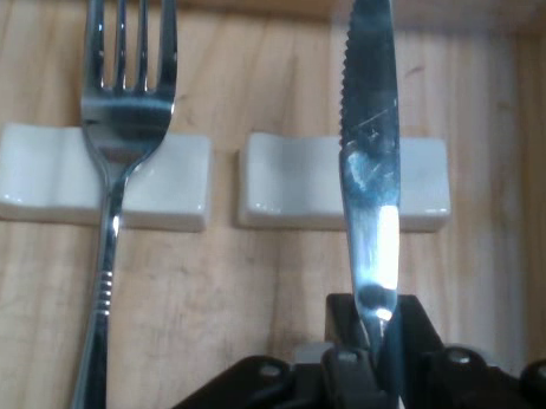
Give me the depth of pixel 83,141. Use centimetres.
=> 25.2 cm
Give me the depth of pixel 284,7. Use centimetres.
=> 29.3 cm
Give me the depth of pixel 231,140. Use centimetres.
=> 27.7 cm
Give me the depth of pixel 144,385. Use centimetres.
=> 24.2 cm
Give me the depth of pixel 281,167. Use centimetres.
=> 25.7 cm
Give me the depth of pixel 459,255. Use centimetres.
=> 27.0 cm
